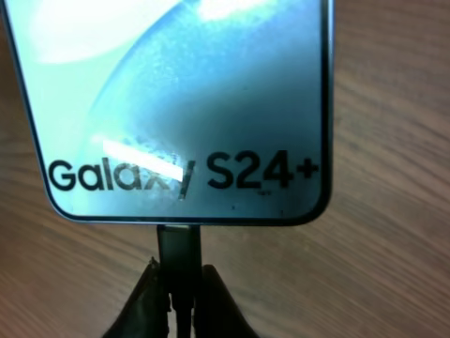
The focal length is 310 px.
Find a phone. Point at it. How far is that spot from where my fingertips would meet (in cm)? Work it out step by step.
Where the fingertips would meet: pixel (189, 279), depth ≈ 9.5 cm
Phone: pixel (177, 87), depth ≈ 6.9 cm
Forward = object depth - fingertip depth = 6.9 - 9.5 = -2.6 cm
Right of the fingertips ≈ -0.3 cm
Down from the fingertips ≈ -5.3 cm
Distance = sqrt(forward^2 + right^2 + down^2) = sqrt((-2.6)^2 + (-0.3)^2 + (-5.3)^2) = 5.9 cm
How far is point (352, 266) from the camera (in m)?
0.204
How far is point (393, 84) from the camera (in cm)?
19.8
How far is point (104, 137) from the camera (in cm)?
7.6
